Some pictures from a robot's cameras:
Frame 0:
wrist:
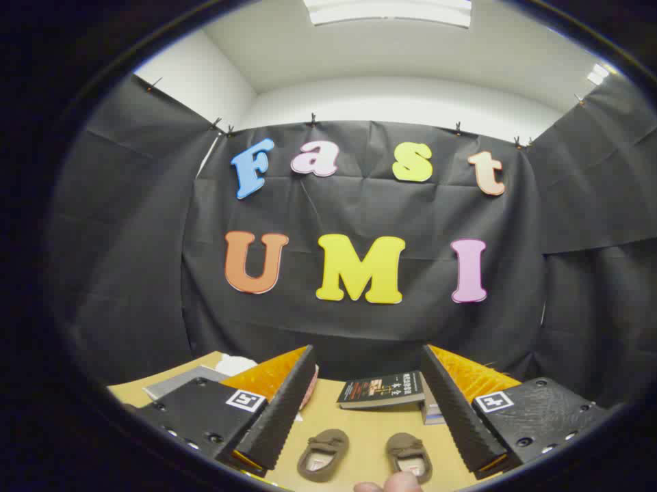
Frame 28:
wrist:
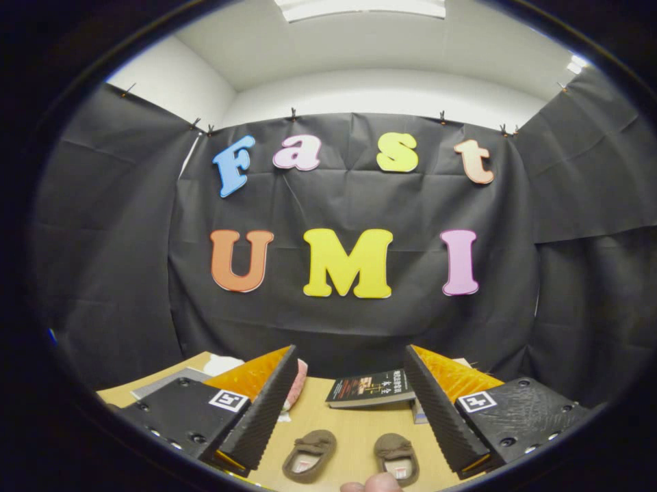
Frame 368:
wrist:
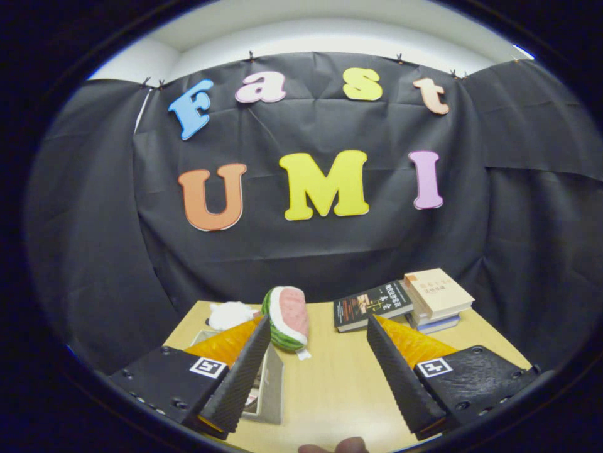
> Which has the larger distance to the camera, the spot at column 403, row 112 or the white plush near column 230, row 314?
the spot at column 403, row 112
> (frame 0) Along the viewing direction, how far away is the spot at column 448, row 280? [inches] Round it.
31 inches
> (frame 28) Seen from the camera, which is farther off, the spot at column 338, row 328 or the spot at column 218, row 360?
the spot at column 338, row 328
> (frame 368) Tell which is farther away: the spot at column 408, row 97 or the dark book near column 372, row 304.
the spot at column 408, row 97
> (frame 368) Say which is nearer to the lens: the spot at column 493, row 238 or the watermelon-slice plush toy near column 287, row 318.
the watermelon-slice plush toy near column 287, row 318
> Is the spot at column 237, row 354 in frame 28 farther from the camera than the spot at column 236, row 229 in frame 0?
no
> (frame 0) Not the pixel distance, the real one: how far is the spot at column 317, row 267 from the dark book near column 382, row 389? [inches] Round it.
24 inches
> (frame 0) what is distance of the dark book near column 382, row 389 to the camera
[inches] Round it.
20 inches
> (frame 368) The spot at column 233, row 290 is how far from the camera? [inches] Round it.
35 inches
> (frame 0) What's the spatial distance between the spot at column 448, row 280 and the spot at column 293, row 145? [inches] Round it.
43 inches
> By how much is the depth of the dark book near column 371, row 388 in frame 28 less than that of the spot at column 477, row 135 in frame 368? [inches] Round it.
6 inches
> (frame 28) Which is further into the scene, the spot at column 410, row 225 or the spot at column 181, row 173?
the spot at column 181, row 173
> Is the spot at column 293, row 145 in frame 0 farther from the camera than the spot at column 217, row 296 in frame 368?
yes
